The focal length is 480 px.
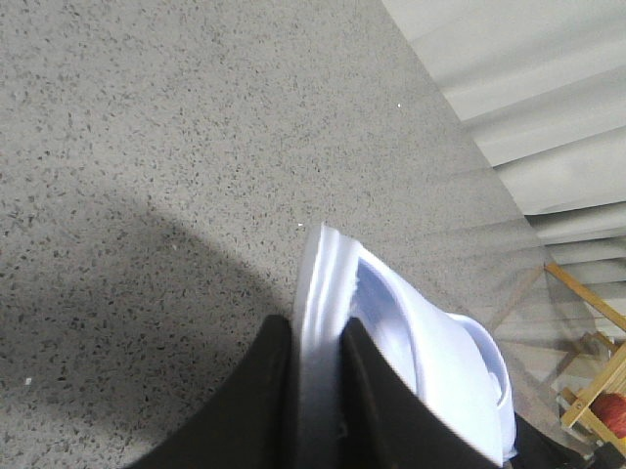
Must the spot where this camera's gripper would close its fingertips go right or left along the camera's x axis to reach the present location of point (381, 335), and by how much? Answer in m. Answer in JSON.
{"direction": "right", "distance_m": 0.021}

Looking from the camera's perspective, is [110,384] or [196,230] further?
[196,230]

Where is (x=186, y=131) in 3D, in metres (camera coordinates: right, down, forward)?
(-0.073, -0.048, 0.276)

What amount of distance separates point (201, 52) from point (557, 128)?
22.28 inches

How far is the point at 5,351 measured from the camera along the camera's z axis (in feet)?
0.607

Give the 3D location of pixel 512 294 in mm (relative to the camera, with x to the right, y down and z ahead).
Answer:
(301, 121, 736)

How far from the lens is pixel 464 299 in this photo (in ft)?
1.891

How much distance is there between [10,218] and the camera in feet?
0.639

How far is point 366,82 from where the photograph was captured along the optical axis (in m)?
0.472

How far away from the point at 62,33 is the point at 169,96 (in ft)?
0.198

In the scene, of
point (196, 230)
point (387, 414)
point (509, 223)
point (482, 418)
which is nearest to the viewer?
point (387, 414)

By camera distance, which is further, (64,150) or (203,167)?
(203,167)

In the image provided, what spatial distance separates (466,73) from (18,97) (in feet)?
1.800

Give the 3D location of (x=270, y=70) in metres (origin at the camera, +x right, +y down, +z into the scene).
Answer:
(-0.031, -0.105, 0.351)

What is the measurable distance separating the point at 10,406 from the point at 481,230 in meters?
0.608

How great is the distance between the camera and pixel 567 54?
57.7cm

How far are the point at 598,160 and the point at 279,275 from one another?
25.37 inches

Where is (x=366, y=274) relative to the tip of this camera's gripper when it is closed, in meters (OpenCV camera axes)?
(0.016, -0.016, 0.022)

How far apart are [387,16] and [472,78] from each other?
15.9 cm

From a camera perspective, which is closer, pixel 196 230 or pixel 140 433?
pixel 140 433

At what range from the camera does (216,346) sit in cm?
26.6

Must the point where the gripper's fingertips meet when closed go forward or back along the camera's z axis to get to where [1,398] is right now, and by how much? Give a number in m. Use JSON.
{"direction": "forward", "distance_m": 0.065}

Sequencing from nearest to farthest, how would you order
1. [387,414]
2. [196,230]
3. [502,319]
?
[387,414] → [196,230] → [502,319]

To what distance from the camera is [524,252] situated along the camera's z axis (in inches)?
33.06

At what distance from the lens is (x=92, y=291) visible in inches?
8.50

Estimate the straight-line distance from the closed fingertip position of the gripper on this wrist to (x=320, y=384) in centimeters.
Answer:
2.1

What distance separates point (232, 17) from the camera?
0.327m
